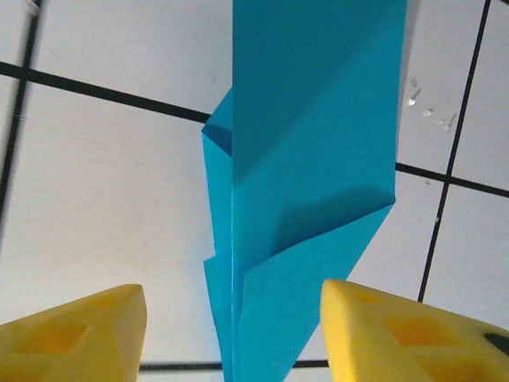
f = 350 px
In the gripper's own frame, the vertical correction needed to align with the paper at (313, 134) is 0.9 inches up.
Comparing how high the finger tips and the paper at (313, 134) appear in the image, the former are lower.
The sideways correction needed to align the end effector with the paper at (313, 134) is 1.3 inches right.
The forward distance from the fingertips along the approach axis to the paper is 2.5 inches.
